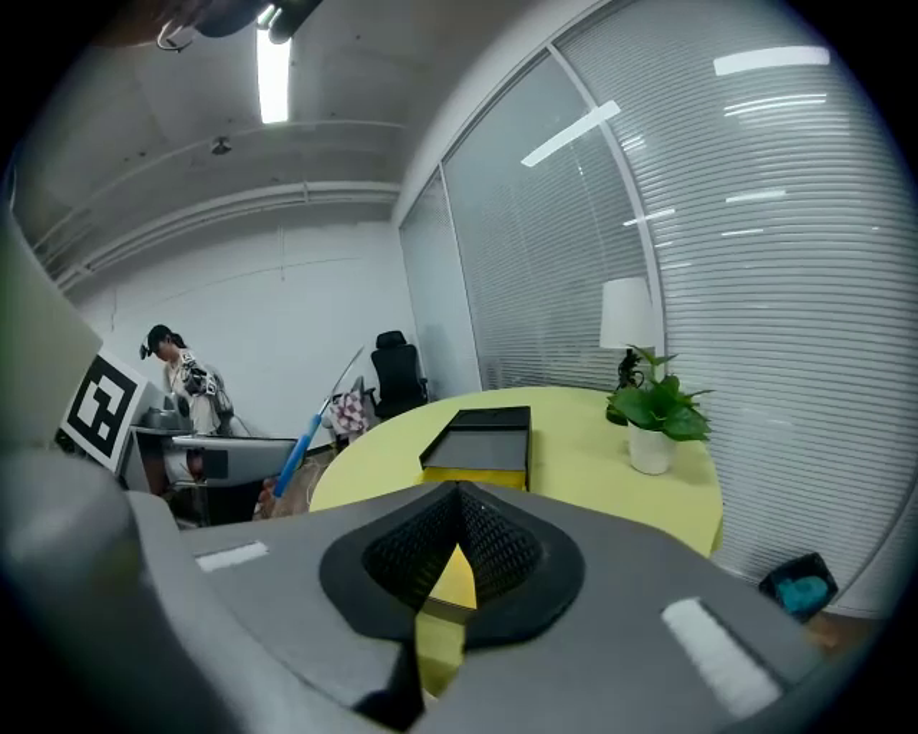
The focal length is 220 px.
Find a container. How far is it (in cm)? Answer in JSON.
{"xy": [481, 443], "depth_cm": 44.0}
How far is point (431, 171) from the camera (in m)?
1.353
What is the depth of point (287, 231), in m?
1.781
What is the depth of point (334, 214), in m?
1.997
